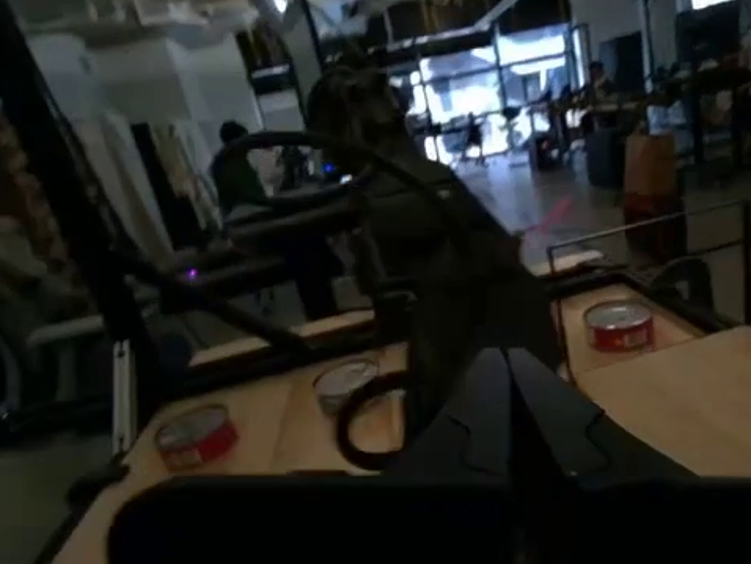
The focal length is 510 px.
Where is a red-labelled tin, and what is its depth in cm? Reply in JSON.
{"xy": [618, 319], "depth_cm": 63.6}
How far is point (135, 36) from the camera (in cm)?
369.7
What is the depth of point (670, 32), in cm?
418.1
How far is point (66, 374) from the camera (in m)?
1.517
